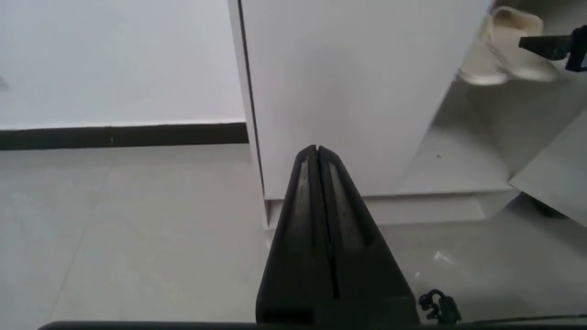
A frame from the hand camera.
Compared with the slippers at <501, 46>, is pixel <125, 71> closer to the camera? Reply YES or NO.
NO.
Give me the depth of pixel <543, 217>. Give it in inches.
Pixel <543, 217> sits about 21.7 in away.
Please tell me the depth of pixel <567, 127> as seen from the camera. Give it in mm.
Maybe 346 mm.
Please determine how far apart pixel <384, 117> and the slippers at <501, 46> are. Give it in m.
About 0.179 m.
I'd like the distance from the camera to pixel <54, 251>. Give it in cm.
Its depth is about 49.6 cm.
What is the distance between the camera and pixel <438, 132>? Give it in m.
Its depth is about 0.493 m.
